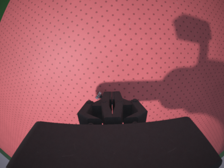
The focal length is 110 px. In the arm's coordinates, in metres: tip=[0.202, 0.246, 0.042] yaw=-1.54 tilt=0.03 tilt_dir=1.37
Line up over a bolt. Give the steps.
Bolt: at (99, 95)
Going straight down, the gripper lands at: (112, 92)
Gap right in the picture ≈ -0.017 m
Gap up in the picture ≈ 0.002 m
Picture right, in the arm's axes = (cos(yaw), sin(yaw)) = (cos(-1.54), sin(-1.54)) = (0.031, -1.000)
Picture up, in the arm's axes = (-sin(yaw), cos(yaw)) = (1.000, 0.031)
Move = gap right × picture right + gap up × picture up = -0.017 × (0.031, -1.000) + 0.002 × (1.000, 0.031) = (0.001, 0.017) m
Target = tip + move = (0.202, 0.246) + (0.001, 0.017) = (0.203, 0.263) m
Length of the move = √(0.001² + 0.017²) = 0.017 m
Lined up already (within 0.02 m)? 0.017 < 0.02, so yes
